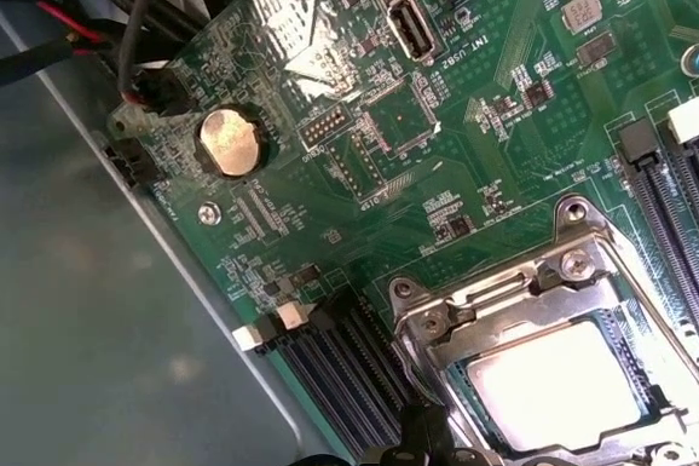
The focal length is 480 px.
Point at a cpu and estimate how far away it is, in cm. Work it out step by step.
Pixel: (559, 385)
Endpoints: (493, 419), (620, 367)
Size in pixels = √((620 - 493)² + (419 - 367)²) = 137 px
Real size ≈ 4.2 cm
Distance = focal length × real size / size in pixels = 480 × 4.2 / 137 = 14.7 cm
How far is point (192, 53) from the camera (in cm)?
14.2
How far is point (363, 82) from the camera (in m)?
0.132
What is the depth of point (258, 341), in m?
0.156
